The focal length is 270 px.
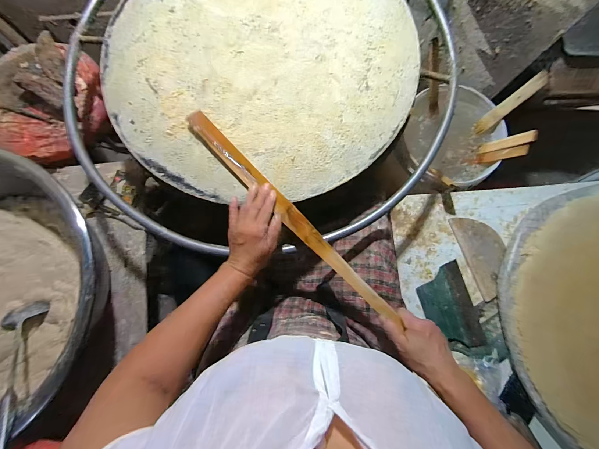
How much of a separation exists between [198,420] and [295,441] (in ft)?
0.27

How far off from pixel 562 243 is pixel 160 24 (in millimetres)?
1079

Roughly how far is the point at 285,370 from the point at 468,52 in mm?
990

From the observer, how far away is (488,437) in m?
0.35

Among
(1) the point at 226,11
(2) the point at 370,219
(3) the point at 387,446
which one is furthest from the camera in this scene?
(1) the point at 226,11

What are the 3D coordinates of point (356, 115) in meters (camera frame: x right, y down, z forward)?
(0.111, -0.212, 0.524)

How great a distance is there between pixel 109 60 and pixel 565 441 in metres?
1.24

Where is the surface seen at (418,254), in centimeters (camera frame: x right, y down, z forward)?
(29.4, 7.5, 66.5)

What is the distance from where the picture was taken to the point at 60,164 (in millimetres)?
719

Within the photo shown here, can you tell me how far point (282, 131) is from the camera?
51.9cm

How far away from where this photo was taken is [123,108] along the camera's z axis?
0.53 m

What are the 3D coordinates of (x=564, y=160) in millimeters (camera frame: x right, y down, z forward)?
(1344, -325, 1366)

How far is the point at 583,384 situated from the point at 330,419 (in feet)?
2.57

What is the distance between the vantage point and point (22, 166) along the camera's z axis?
536 millimetres

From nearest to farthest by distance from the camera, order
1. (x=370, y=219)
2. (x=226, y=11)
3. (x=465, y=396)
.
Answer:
(x=465, y=396)
(x=370, y=219)
(x=226, y=11)

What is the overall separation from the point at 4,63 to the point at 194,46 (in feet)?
1.84

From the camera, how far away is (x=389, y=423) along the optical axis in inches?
9.27

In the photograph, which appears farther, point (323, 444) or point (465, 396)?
point (465, 396)

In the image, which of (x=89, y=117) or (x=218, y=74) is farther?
(x=89, y=117)

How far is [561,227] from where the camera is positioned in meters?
0.69

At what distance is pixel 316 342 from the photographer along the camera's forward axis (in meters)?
0.31

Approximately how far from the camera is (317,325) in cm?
48.9

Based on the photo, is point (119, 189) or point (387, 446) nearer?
point (387, 446)
